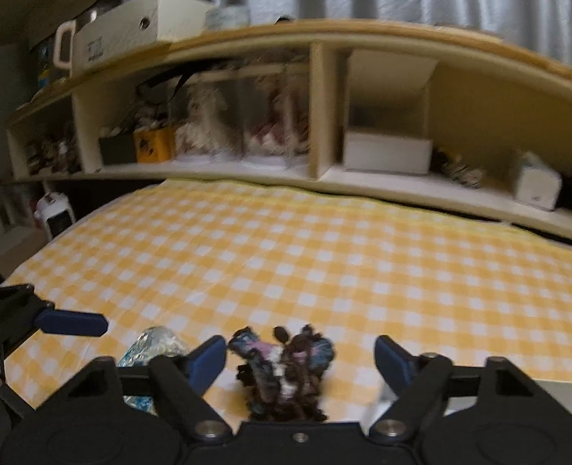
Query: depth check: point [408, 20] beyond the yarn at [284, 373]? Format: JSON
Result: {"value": true}
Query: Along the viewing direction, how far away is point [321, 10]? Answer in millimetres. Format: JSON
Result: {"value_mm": 666}
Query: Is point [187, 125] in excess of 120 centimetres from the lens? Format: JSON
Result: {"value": false}
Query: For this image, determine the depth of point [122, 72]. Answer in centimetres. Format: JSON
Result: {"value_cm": 57.6}
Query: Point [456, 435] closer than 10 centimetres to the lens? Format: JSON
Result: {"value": true}
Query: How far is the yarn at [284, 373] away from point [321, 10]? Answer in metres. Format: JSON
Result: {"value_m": 0.844}
